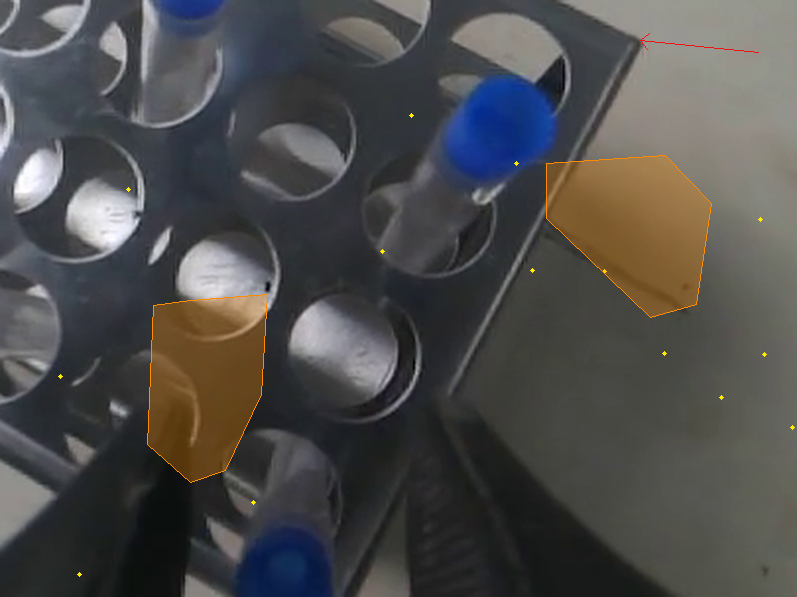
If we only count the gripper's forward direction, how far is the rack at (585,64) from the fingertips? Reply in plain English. The approach-axis offset between the TCP and the rack at (585,64) is 56mm.
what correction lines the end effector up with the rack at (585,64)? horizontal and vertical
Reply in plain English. Pointing the fingers straight at the rack at (585,64) calls for a shift of 47mm to the right and 38mm up.
